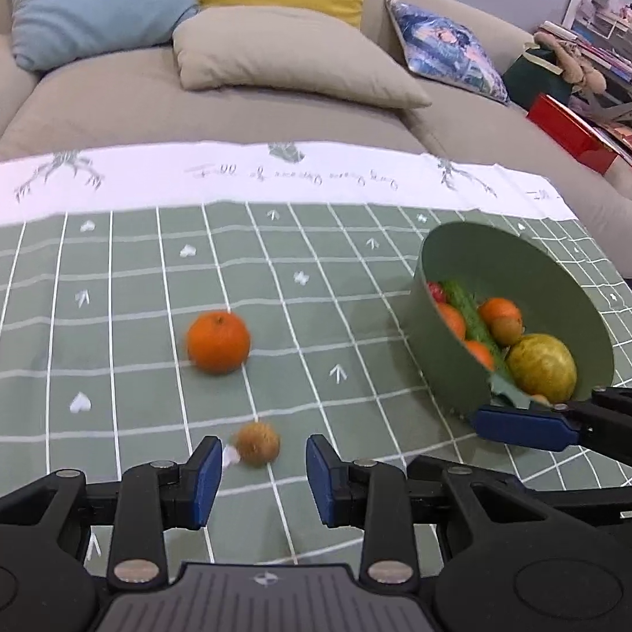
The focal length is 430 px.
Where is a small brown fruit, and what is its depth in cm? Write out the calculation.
Location: (258, 444)
Opposite edges: (246, 424), (267, 464)
Apparent size = √((267 − 246)² + (464 − 424)²) = 45 px
Physical size ≈ 2.8 cm
Depth = focal length × physical size ÷ apparent size = 430 × 2.8 ÷ 45 = 26.8 cm
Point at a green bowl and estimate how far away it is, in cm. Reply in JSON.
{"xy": [446, 362], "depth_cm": 27.6}
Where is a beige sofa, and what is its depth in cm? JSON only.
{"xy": [124, 101], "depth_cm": 58.4}
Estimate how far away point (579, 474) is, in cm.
29.5
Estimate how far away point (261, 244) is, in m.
0.407
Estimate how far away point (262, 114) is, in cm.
60.0
